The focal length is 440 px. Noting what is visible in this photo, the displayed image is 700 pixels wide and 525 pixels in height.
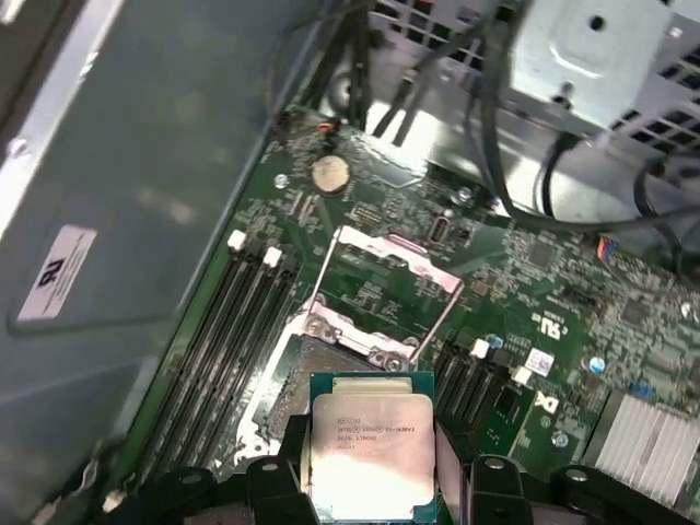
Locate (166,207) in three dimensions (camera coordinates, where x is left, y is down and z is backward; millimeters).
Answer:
(72, -24, -173)

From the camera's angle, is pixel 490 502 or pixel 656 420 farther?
pixel 656 420

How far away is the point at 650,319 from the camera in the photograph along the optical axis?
0.232m

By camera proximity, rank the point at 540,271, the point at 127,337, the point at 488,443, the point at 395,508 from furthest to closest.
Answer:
the point at 540,271 → the point at 488,443 → the point at 127,337 → the point at 395,508

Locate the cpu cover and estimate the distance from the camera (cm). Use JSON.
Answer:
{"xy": [399, 257], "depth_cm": 23.4}

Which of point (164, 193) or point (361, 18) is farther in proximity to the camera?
point (361, 18)

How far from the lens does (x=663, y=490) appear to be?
220mm

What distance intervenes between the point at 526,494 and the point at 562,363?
0.142 m

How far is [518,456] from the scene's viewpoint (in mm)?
229

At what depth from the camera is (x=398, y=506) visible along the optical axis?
15.2 centimetres

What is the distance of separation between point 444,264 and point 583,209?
0.090 metres

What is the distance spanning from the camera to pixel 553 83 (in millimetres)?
157

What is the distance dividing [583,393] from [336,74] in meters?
0.227

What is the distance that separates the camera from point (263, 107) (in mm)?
220

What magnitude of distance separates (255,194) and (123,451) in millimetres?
157

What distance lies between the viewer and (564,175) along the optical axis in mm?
250

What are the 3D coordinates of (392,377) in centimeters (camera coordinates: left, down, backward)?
(-1.7, 4.2, -16.4)

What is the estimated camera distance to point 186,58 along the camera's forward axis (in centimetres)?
14.0
